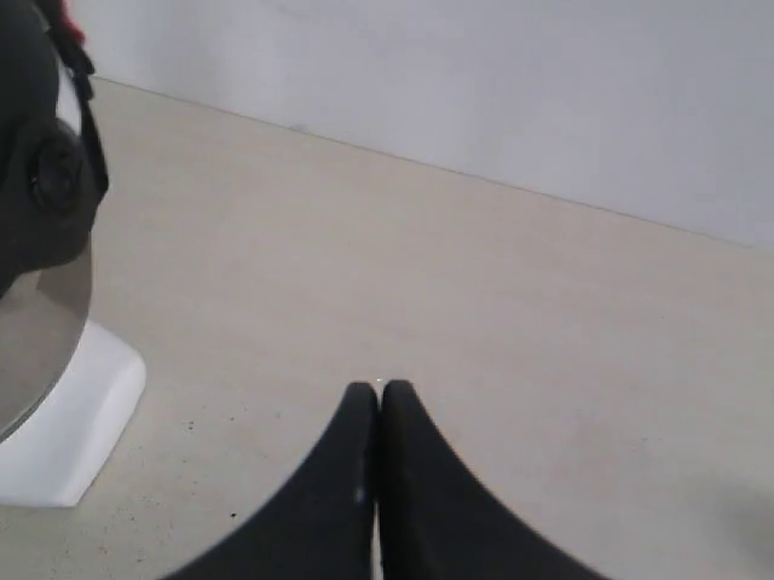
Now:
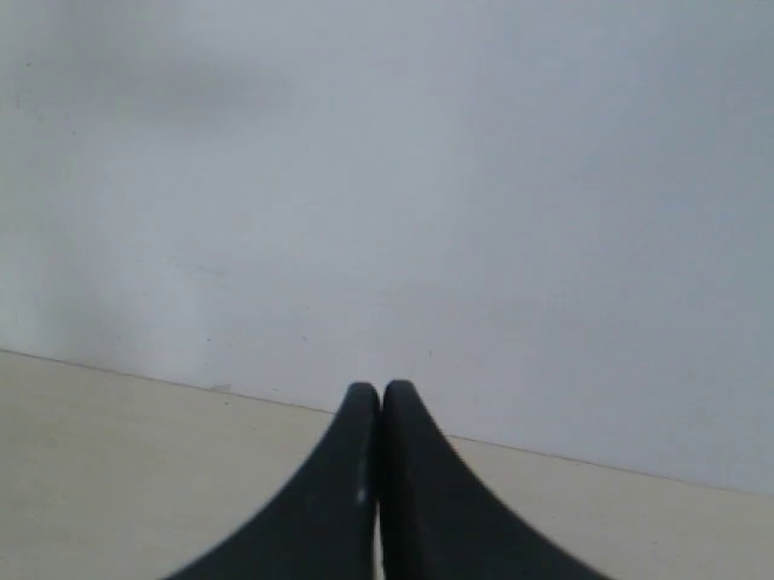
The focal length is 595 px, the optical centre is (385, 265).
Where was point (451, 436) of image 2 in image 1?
[516, 177]
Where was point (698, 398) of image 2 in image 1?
[754, 150]
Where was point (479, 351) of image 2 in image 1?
[555, 97]
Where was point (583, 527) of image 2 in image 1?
[622, 254]
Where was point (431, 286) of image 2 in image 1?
[518, 30]
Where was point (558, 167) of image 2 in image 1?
out of view
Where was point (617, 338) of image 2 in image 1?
[690, 89]
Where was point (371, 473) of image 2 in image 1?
on the gripper
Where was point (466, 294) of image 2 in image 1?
[551, 38]
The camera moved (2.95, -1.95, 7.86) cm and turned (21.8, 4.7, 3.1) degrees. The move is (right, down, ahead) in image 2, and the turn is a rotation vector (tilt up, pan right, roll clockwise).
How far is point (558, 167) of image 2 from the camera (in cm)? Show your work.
Same point in image 1: out of view, so can't triangulate
Depth ≈ 47.8 cm
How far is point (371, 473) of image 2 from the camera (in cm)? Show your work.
Same point in image 1: it moves with the camera, so can't triangulate
Depth ≈ 8.7 cm
